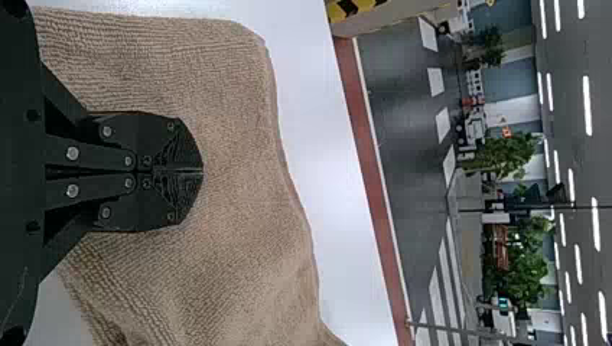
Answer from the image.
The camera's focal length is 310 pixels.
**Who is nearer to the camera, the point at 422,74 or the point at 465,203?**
point at 422,74

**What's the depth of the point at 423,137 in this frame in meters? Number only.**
4.95

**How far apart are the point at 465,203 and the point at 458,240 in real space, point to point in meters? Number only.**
0.97

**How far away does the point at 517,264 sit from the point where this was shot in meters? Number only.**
9.39

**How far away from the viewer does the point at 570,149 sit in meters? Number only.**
8.32

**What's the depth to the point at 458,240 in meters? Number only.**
6.45

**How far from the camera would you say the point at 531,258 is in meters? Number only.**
9.44

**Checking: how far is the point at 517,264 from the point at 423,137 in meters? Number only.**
7.18

